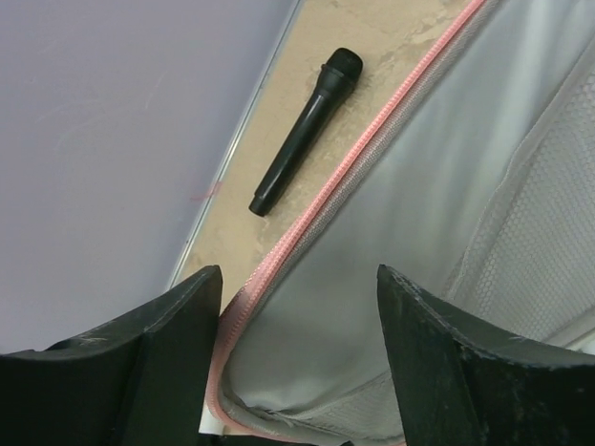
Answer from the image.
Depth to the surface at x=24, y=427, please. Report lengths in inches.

1.9 inches or so.

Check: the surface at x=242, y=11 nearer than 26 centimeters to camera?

No.

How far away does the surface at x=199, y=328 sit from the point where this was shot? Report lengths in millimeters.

The camera is 115 millimeters from the surface at x=199, y=328.

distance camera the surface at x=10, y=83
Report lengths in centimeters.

Around 39.3 centimeters.

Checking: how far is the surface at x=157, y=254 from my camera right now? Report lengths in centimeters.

It's roughly 61.6 centimeters from the lens.

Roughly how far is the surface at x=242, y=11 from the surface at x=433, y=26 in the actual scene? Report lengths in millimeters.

About 281 millimeters, straight-line.

